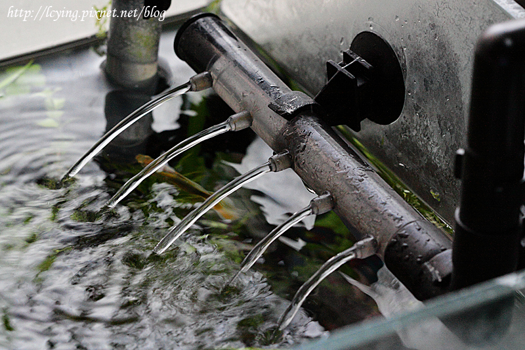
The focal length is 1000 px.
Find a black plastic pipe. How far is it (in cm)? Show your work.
Location: (319, 155)
Edges: (188, 21), (447, 285)
Apparent size = sqrt((447 - 188)^2 + (285 - 21)^2) = 370 px
Actual size ≈ 14.5 cm
Distance = focal length * actual size / apparent size = 1000 * 14.5 / 370 = 39.2 cm
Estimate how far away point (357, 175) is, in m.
0.378
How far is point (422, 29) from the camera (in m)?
0.409
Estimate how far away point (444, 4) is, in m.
0.396
